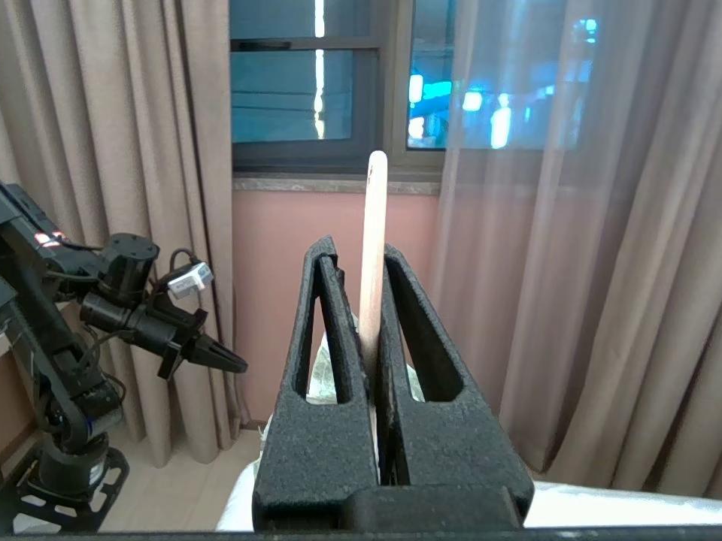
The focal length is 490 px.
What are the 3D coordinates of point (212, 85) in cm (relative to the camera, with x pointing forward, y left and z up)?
(133.4, 42.0, 52.2)

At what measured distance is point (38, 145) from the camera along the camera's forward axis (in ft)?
4.57

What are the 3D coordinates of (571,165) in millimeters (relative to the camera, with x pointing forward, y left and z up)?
(1491, -617, 310)

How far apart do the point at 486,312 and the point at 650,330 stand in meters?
0.51

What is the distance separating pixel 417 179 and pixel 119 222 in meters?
0.94

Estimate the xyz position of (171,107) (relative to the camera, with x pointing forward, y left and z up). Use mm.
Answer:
(1340, 543, 467)

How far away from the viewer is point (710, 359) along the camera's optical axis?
1627mm

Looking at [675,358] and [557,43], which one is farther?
[675,358]

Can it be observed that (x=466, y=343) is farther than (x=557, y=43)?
Yes

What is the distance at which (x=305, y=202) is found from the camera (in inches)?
63.61

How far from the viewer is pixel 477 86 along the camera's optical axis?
4.592 ft

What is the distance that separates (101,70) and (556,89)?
4.125ft

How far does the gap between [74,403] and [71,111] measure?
1097 millimetres

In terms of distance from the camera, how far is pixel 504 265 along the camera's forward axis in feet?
5.33

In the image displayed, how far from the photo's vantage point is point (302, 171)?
1.63 metres

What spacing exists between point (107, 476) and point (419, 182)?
119.6cm

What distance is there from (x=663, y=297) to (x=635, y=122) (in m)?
0.56

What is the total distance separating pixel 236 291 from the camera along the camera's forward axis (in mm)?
1737

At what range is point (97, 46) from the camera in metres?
1.25

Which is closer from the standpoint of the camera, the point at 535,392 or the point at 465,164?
the point at 465,164

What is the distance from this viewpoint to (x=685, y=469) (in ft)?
5.60
